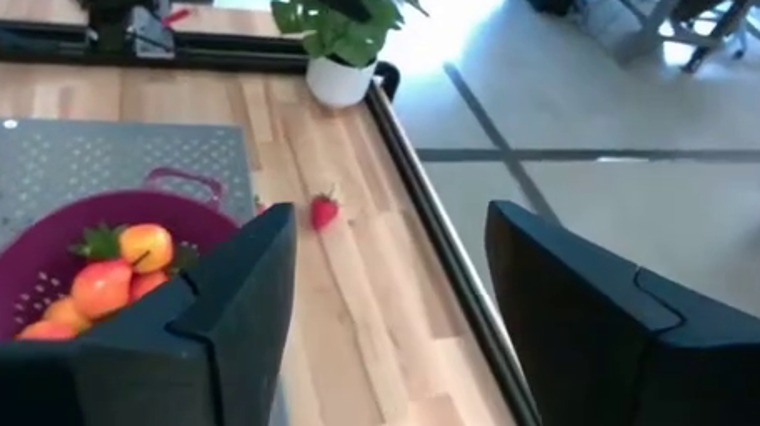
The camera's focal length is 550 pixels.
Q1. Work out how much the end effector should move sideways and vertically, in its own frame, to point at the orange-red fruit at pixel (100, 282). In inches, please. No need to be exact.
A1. Move the gripper 6 in to the left and 5 in down.

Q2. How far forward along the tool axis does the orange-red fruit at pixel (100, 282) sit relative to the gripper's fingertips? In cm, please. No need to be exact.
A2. Estimated 16 cm.

